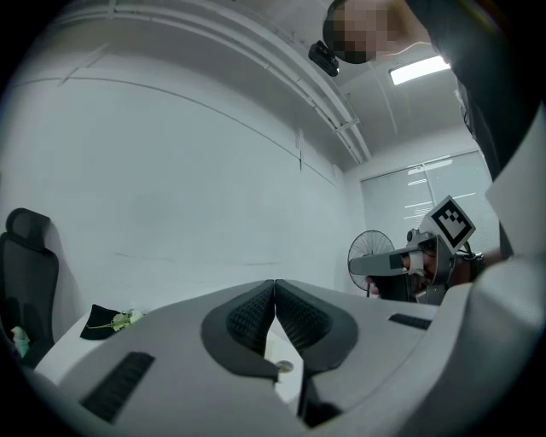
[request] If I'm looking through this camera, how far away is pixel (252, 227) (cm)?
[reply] ~86.8 cm.
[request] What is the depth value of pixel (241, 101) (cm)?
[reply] ~94.9 cm.
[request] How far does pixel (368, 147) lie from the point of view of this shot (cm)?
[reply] ~189.9 cm.
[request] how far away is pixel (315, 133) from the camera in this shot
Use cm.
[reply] ~177.2 cm.
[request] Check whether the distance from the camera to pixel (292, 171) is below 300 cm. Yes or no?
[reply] Yes.
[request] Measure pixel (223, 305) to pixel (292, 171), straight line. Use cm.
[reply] ~129.0 cm.
